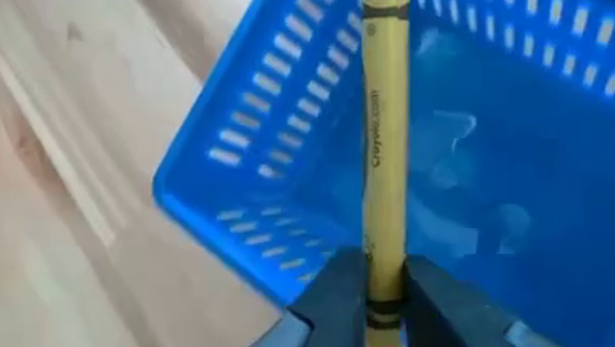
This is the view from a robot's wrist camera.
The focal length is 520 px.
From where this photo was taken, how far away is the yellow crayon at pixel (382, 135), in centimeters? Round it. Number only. 10
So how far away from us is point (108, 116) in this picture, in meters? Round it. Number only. 0.26
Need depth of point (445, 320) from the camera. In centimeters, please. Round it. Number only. 7
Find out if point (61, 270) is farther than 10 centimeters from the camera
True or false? true
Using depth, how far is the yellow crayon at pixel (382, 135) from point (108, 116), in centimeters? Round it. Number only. 20
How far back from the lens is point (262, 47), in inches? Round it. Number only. 6
